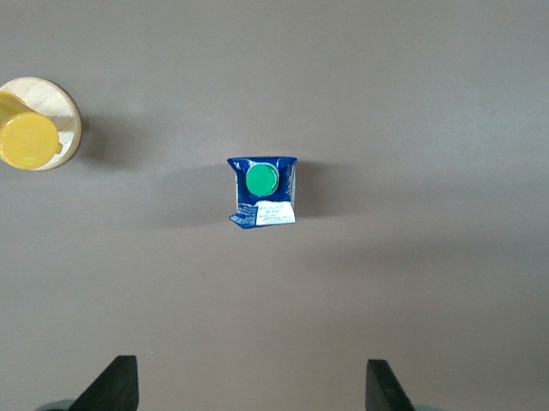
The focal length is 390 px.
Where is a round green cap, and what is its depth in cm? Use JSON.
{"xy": [264, 189], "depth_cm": 37.7}
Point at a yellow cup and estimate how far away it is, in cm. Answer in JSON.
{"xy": [8, 129], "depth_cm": 40.6}
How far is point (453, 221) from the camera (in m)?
0.587
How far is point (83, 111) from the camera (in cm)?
56.3
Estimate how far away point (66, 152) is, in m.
0.561
